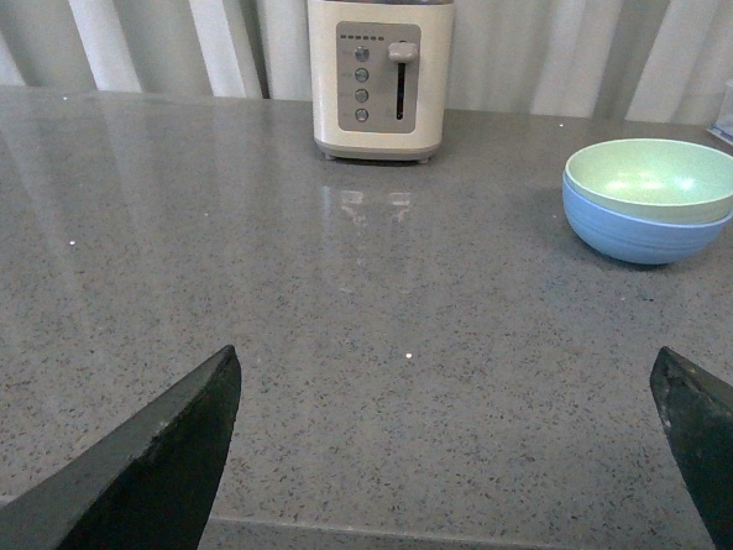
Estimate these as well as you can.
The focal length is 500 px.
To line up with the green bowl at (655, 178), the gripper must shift right.
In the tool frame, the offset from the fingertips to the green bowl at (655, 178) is 23.6 cm right, 9.4 cm down and 35.9 cm forward.
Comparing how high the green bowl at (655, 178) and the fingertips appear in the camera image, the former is higher.
